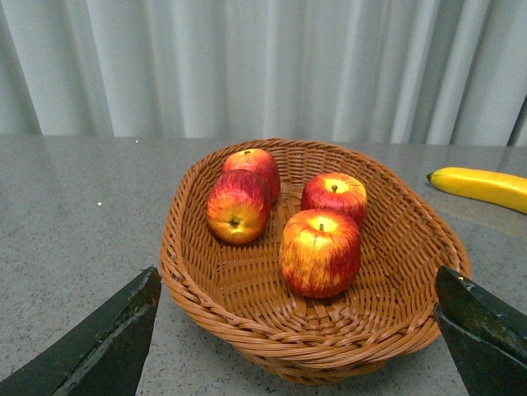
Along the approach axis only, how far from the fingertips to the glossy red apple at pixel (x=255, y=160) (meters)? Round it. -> The glossy red apple at pixel (x=255, y=160) is 0.27 meters ahead.
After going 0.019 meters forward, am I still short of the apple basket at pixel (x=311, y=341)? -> Yes
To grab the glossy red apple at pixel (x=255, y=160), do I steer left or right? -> It's left for the glossy red apple at pixel (x=255, y=160).
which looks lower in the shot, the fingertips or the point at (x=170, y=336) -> The point at (x=170, y=336) is lower in the shot.
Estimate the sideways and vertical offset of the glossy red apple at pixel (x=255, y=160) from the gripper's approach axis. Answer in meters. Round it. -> The sideways and vertical offset from the gripper's axis to the glossy red apple at pixel (x=255, y=160) is 0.02 meters left and 0.07 meters down.
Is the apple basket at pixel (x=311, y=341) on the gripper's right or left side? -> Hmm, right.
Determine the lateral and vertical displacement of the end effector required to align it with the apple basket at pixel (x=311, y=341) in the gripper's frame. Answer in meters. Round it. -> To center the apple basket at pixel (x=311, y=341) on the tool axis, the gripper moves 0.02 meters right and 0.08 meters down.
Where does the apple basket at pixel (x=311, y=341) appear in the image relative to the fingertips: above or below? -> The apple basket at pixel (x=311, y=341) appears below the fingertips in the image.
